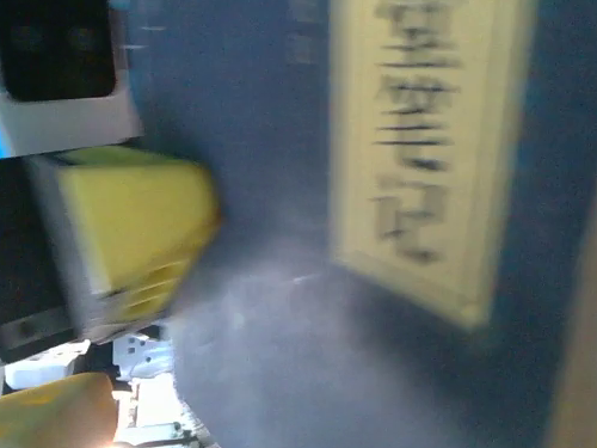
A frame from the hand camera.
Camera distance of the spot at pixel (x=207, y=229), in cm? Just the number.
11.5
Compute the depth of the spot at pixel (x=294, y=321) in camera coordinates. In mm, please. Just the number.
97
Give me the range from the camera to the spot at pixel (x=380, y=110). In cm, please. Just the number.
7.1
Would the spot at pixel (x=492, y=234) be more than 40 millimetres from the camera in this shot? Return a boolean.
True
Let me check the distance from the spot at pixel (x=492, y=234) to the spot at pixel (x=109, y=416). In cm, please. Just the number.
8.0
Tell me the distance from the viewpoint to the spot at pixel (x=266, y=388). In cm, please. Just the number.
11.1
